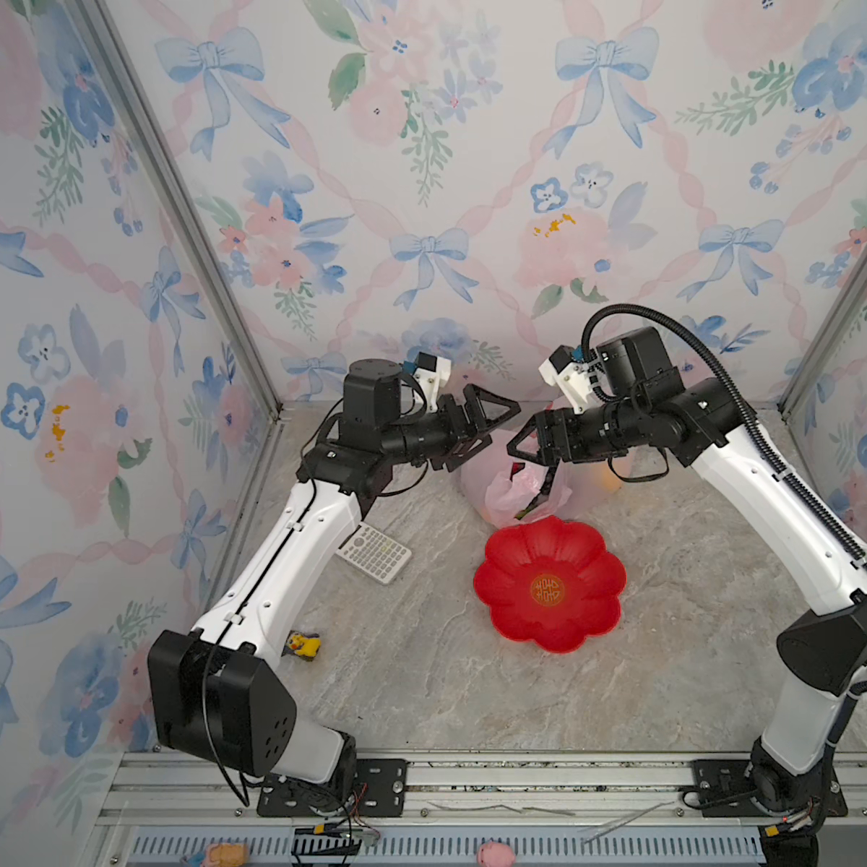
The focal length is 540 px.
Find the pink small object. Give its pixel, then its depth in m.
(493, 852), 0.691 m
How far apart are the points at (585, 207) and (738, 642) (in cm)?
78.9
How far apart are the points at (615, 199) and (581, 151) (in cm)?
10.3
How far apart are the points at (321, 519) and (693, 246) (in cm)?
85.2
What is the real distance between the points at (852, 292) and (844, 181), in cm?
21.5
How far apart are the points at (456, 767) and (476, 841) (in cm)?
9.5
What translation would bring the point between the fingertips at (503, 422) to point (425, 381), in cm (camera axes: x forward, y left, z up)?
-2.8, 10.2, 5.2
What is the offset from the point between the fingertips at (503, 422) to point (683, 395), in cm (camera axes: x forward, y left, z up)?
-20.5, -17.8, 1.2
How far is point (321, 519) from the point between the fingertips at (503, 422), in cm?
30.6
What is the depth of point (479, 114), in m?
0.837
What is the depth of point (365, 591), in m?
0.954
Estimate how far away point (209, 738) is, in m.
0.435
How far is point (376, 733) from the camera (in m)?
0.805
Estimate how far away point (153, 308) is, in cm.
86.1
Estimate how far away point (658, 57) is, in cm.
78.3
